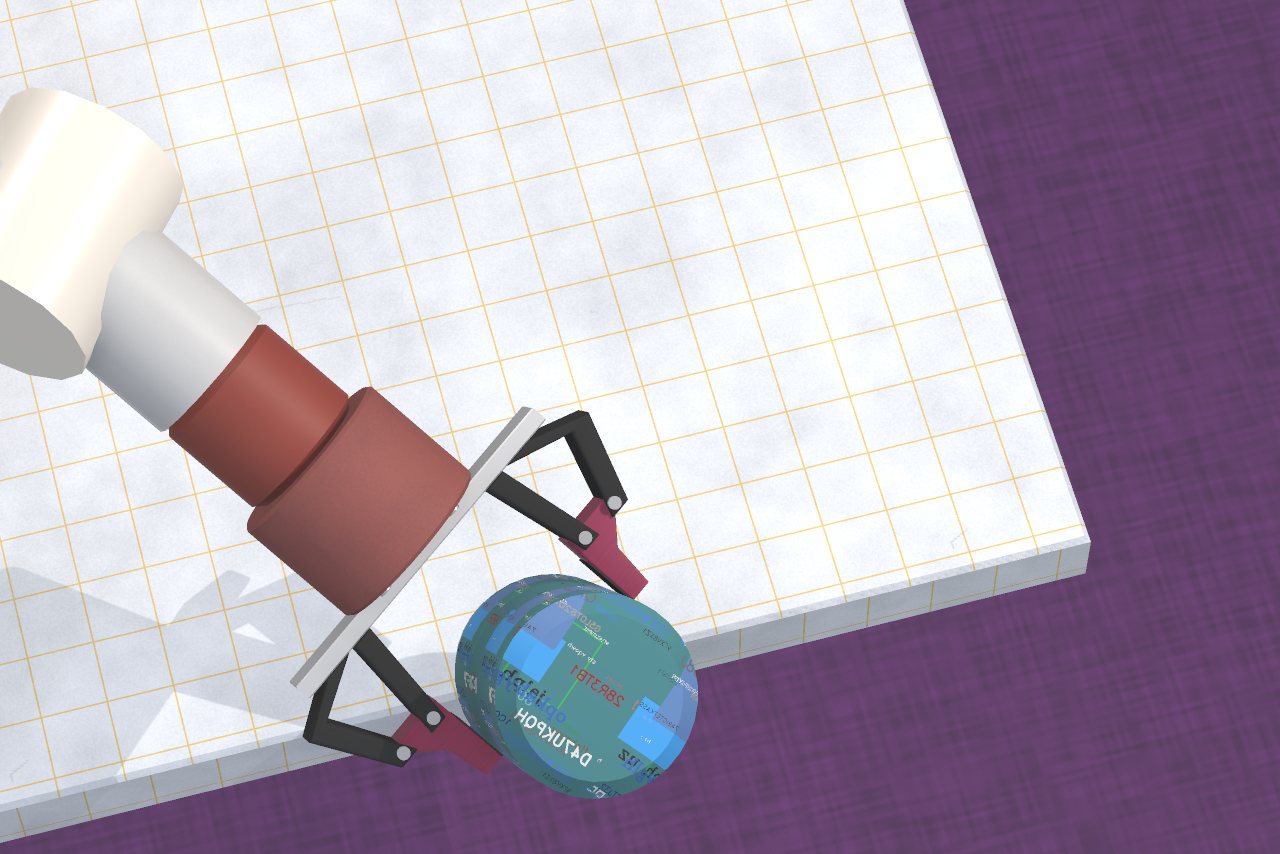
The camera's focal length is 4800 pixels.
The camera sees point (555, 660) at a depth of one hundred fifty-three centimetres.
Of point (567, 634) and point (174, 76), the camera is closer to point (567, 634).
From the look of it, the jar at pixel (576, 685) is one hundred fifty-three centimetres from the camera.
Point (571, 418) sits one hundred fifty-eight centimetres from the camera.
Looking through the camera, point (1079, 596) is about two hundred forty-six centimetres away.
Along the camera's viewing axis, point (47, 243) is one hundred fifty-two centimetres out.
Along the camera's viewing axis, point (2, 262) is one hundred fifty-one centimetres out.
Going straight from point (47, 243) to point (567, 634) covers twenty-one centimetres.
